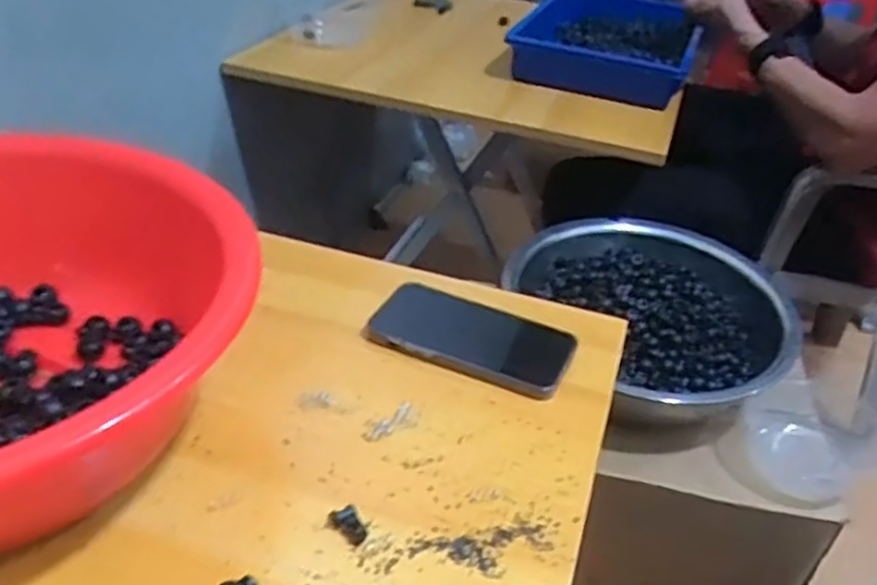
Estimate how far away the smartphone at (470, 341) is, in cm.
55.1
